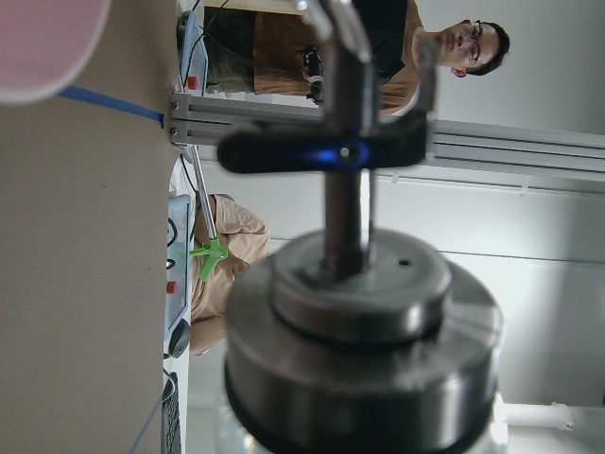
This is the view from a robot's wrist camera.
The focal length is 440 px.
the spot at pixel column 375, row 425 z-depth: 110 mm
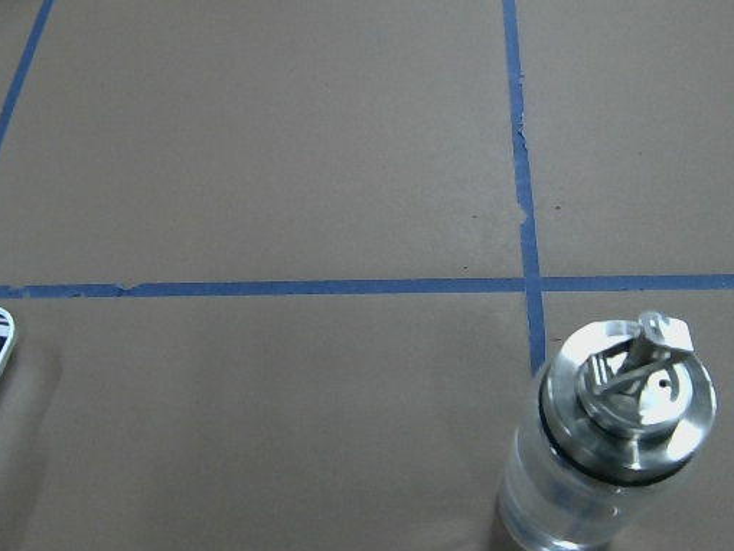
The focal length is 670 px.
the spot at pixel column 589, row 182 z-depth: 453 mm
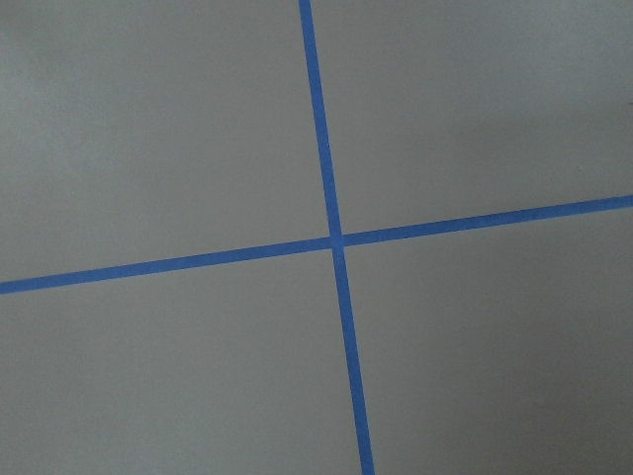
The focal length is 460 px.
the spot at pixel column 478, row 413 z-depth: 368 mm
